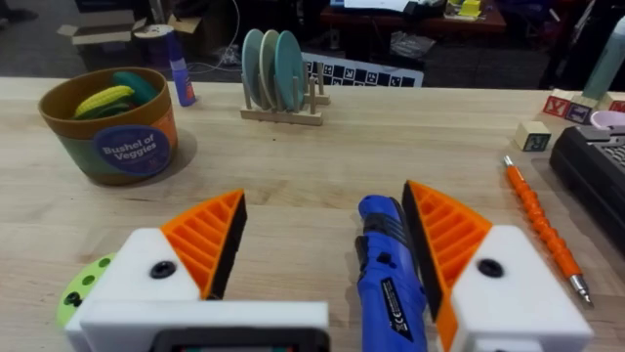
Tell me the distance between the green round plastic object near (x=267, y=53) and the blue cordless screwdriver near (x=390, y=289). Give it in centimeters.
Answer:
36.3 cm
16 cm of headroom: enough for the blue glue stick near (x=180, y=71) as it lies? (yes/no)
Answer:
yes
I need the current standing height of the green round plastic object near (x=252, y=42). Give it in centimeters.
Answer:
12.0 cm
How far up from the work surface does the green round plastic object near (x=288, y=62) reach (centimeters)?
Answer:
11.5 cm
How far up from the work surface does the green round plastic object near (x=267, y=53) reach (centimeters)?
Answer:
12.0 cm
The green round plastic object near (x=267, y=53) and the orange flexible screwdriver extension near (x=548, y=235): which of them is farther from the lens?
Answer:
the green round plastic object
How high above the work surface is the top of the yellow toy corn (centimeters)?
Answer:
9.9 cm
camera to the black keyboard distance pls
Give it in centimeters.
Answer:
38.3 cm
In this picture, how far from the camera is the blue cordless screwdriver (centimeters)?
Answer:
27.4 cm
